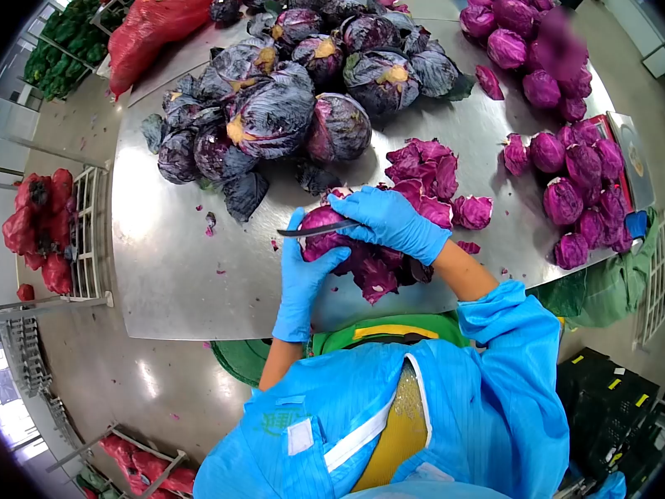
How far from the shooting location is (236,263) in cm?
50.9

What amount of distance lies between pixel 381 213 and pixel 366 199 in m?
0.03

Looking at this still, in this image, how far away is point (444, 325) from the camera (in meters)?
0.43

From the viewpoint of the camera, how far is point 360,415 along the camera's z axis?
0.573ft

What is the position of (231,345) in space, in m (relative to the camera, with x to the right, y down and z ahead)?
(-0.344, 0.327, 0.780)

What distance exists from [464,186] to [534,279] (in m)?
0.27

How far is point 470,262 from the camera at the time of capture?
1.042ft

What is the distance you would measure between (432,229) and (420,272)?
13.7 centimetres

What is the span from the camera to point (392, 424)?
0.18m

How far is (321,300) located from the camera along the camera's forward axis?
0.64 meters

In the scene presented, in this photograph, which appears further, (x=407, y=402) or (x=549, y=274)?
(x=549, y=274)

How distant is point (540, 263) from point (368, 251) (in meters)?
0.41

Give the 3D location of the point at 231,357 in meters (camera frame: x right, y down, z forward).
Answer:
(-0.327, 0.345, 0.722)

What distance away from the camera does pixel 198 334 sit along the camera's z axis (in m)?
0.53

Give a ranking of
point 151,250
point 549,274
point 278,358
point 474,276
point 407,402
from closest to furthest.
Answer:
point 407,402, point 474,276, point 278,358, point 549,274, point 151,250

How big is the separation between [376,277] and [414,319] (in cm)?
10.4

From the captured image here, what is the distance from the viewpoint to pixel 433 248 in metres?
0.33

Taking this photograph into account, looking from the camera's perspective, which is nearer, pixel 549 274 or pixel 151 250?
pixel 549 274

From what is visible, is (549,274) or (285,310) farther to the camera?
(549,274)

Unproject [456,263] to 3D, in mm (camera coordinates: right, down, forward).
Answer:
(171, 20, 325)

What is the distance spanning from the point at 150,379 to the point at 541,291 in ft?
8.10

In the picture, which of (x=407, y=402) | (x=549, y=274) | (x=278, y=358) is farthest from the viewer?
(x=549, y=274)

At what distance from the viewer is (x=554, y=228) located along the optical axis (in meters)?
0.43
